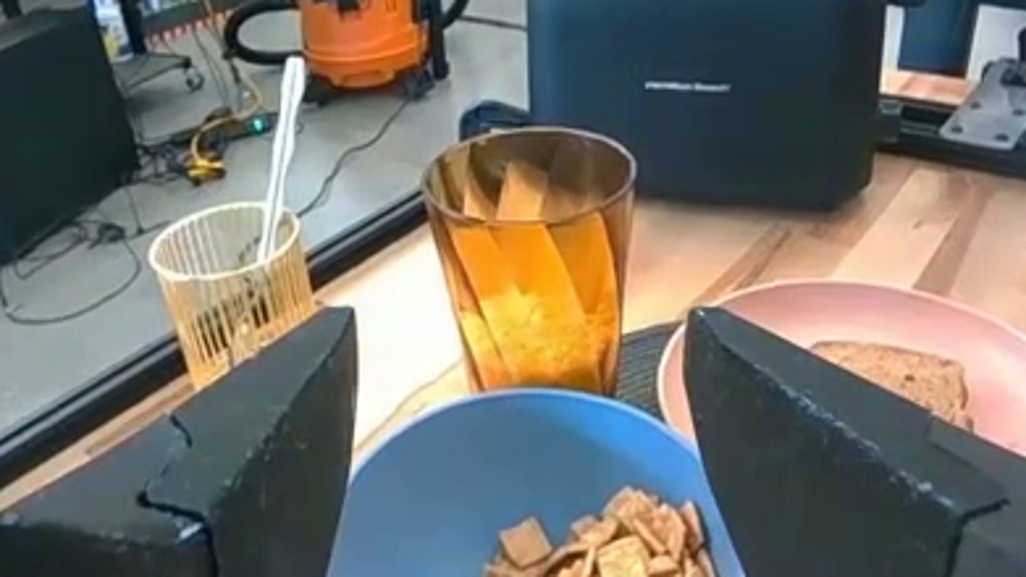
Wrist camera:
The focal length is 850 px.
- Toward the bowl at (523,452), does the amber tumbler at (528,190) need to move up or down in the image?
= down
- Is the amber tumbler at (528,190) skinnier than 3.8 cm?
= no
